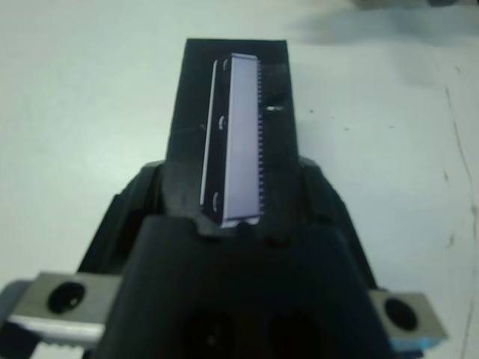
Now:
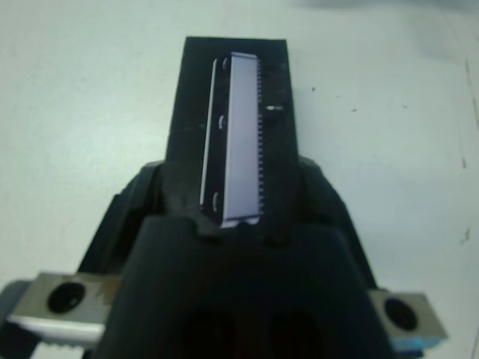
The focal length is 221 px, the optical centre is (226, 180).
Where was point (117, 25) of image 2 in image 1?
[147, 53]
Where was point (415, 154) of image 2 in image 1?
[400, 168]
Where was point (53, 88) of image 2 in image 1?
[90, 102]
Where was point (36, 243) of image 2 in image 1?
[63, 234]
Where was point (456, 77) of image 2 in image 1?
[438, 103]
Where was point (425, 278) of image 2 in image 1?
[413, 280]
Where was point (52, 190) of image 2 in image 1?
[82, 188]
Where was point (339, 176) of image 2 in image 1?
[333, 185]
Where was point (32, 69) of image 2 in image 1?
[72, 85]
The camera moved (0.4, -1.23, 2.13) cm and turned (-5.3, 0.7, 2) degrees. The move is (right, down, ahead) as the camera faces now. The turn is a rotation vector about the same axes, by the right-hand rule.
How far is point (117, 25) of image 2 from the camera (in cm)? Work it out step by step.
In image 1: (147, 53)
Lens distortion: small
Corrected for the turn = (147, 53) rotated by (5.3, -0.7, -2) degrees = (134, 27)
Shift in x = 134 - 117 = 17 px
Pixels from centre = 134 - 226 = -92 px
Depth = (focal length · move right - pixels from centre · move ahead) / shift = (221 · 0.4 - (-92) · 2.13) / 17 = (88.4 - (-195.96)) / 17 = 284.36 / 17 = 16.7 cm
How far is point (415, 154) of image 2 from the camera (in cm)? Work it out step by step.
In image 1: (400, 168)
Lens distortion: small
Corrected for the turn = (400, 168) rotated by (5.3, -0.7, -2) degrees = (397, 141)
Shift in x = 397 - 415 = -18 px
Pixels from centre = 397 - 226 = 171 px
Depth = (focal length · move right - pixels from centre · move ahead) / shift = (221 · 0.4 - 171 · 2.13) / (-18) = (88.4 - 364.23) / (-18) = -275.83 / (-18) = 15.3 cm
